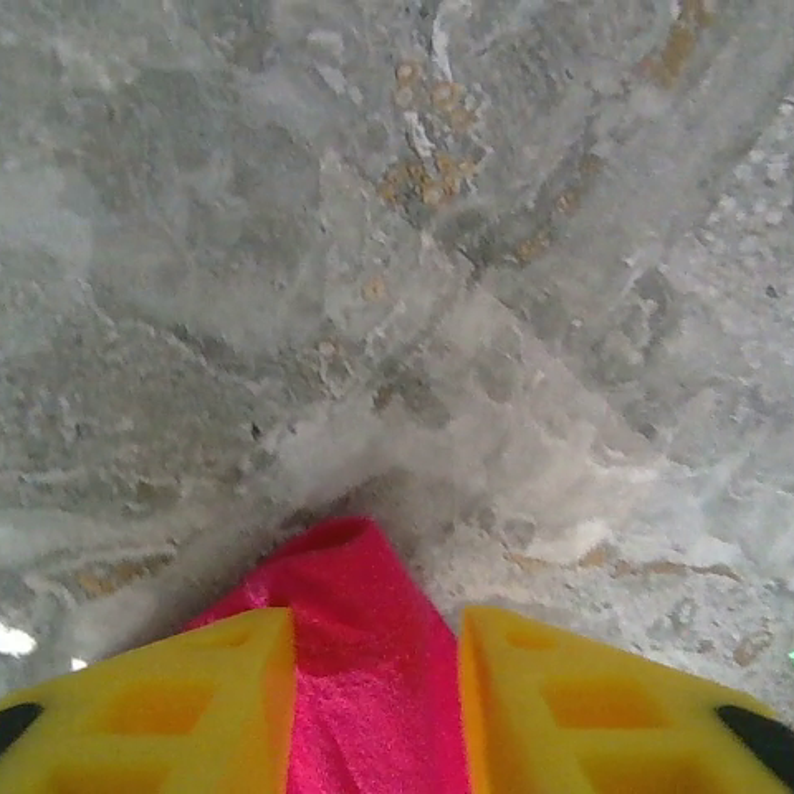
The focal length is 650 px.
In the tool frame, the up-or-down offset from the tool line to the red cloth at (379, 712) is 0.9 centimetres down.
